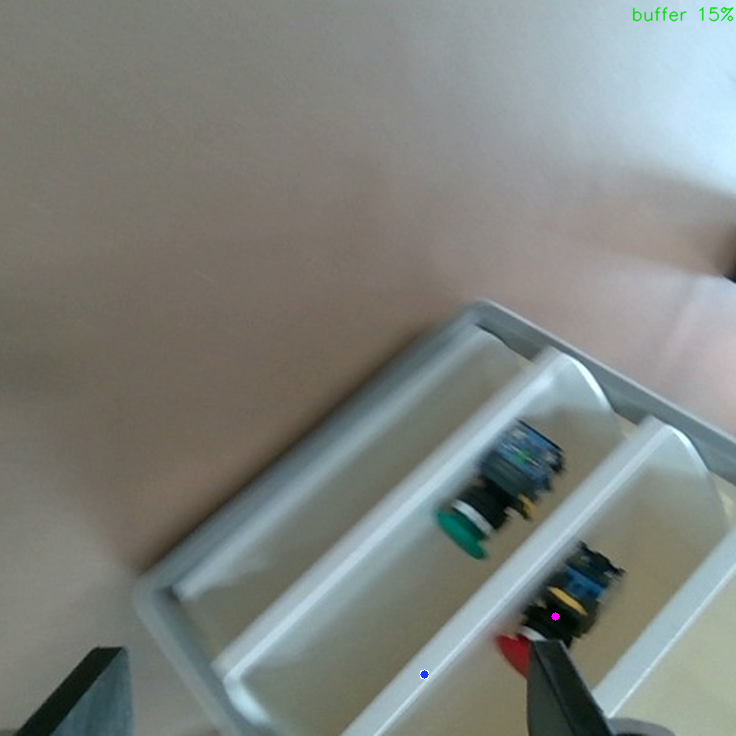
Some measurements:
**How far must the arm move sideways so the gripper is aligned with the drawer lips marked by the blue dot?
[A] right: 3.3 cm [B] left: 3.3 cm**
A

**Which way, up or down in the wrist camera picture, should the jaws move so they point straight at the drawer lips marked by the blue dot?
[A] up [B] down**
B

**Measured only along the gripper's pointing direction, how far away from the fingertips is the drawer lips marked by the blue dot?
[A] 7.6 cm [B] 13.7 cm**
B

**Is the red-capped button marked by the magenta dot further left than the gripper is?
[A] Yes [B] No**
B

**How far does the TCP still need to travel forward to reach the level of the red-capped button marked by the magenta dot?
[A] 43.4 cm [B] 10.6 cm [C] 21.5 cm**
C

